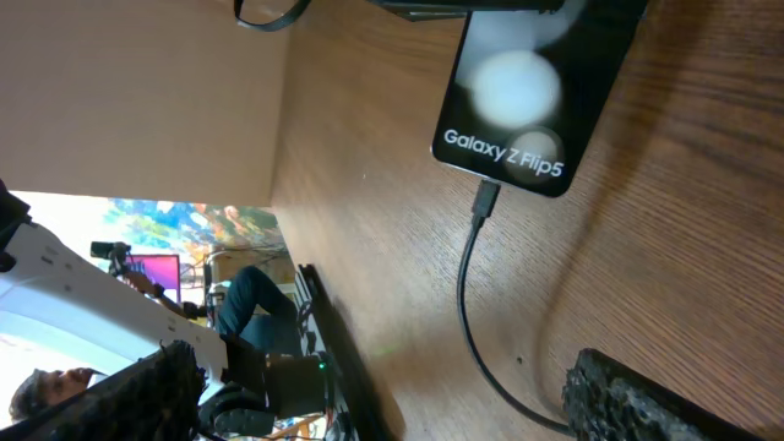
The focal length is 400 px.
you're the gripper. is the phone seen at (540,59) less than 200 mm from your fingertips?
Yes
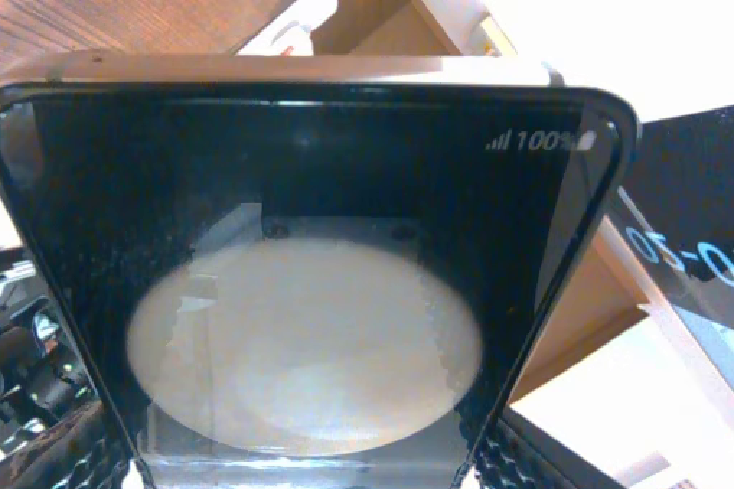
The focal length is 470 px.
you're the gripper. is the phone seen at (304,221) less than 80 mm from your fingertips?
Yes
